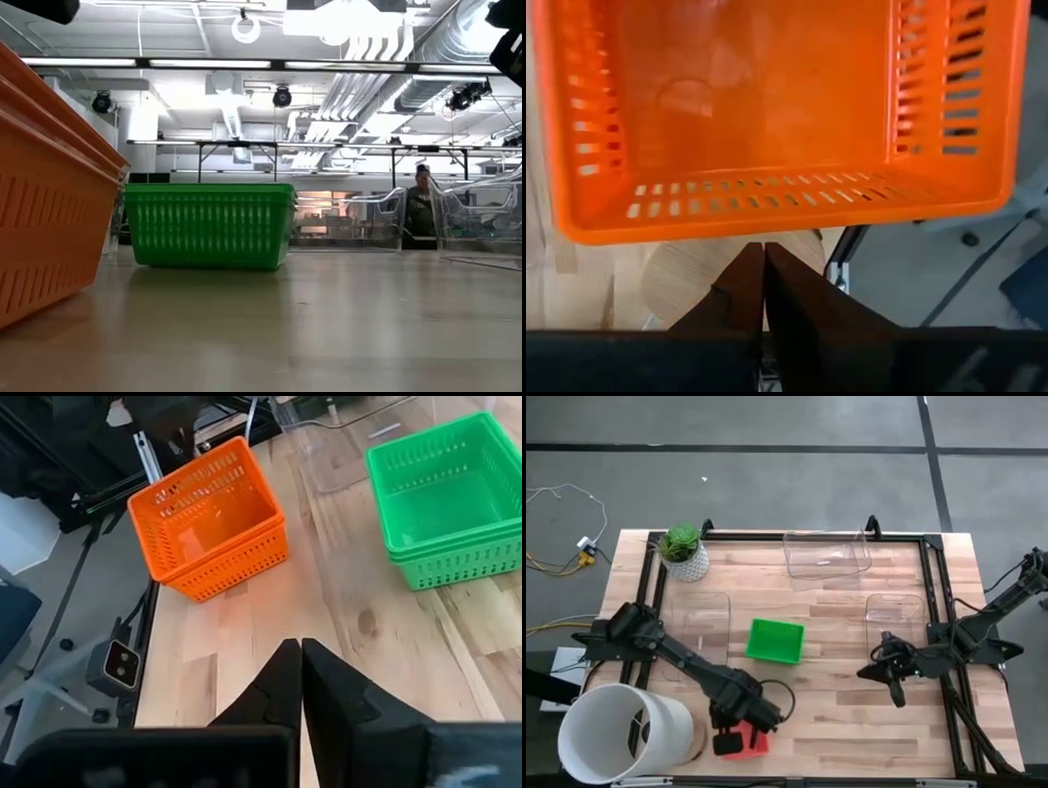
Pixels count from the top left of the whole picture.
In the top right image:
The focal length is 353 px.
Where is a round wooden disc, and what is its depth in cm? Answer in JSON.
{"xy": [703, 273], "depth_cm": 26.8}
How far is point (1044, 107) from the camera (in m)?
1.055
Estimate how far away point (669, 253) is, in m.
0.272
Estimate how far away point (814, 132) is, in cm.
21.7
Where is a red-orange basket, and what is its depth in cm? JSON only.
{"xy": [766, 109], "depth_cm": 21.0}
